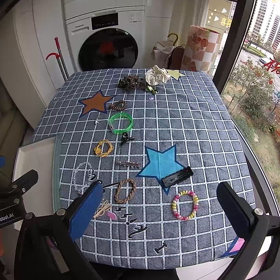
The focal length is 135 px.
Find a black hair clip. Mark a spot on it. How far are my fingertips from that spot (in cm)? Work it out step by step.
Where the fingertips would meet: pixel (160, 181), depth ≈ 12.9 cm
Black hair clip: pixel (177, 176), depth ≈ 32.6 cm
Ahead = object depth - fingertip depth = 32.6 - 12.9 = 19.7 cm
Right of the fingertips ≈ 4.5 cm
Down from the fingertips ≈ 4.3 cm
Distance = √(ahead² + right² + down²) = √(19.7² + 4.5² + 4.3²) = 20.7 cm
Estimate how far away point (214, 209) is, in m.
0.29
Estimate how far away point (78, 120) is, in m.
0.41
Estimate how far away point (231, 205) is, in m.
0.08
